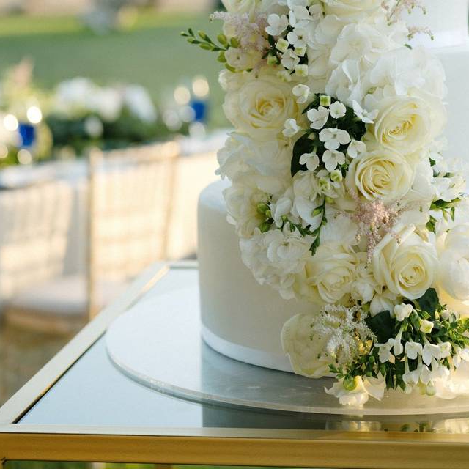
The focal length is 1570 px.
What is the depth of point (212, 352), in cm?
141.9
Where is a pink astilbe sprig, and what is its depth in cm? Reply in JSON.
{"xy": [373, 219], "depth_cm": 119.6}
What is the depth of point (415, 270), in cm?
120.9
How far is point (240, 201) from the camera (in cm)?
124.0
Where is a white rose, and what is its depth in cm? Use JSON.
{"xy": [408, 122], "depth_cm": 119.5}
